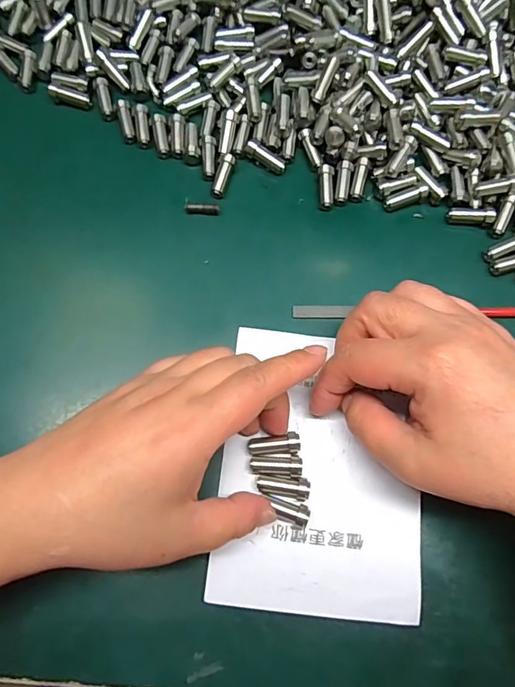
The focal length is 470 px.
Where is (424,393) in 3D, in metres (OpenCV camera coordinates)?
(0.068, 0.021, 0.193)

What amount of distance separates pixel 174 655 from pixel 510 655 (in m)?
0.160

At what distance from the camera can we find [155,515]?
7.39 inches

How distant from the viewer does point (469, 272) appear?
28.7 cm

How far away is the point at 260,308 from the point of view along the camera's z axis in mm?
274

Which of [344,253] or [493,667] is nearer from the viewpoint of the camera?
[493,667]

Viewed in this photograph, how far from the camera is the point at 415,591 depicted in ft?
0.753

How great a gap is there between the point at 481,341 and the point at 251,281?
133mm

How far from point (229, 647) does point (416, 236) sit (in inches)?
9.79

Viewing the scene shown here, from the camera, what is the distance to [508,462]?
18.1 cm

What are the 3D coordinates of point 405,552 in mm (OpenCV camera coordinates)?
(74, 105, 235)

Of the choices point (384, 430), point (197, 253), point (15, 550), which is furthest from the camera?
point (197, 253)

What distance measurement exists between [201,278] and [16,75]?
19.3 cm

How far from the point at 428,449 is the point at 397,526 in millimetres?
66

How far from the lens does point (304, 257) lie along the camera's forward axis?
0.286 meters

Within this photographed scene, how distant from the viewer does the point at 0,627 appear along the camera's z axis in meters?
0.223

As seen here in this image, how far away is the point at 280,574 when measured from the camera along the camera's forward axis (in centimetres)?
22.9

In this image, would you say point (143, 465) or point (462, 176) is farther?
point (462, 176)

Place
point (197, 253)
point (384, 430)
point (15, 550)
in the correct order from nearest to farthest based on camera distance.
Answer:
point (15, 550)
point (384, 430)
point (197, 253)

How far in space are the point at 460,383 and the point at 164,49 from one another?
29.3 cm

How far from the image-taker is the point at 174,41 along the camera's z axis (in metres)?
0.321

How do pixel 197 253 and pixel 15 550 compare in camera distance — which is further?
pixel 197 253

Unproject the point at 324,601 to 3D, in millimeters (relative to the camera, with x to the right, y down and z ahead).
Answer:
(32, 124, 226)
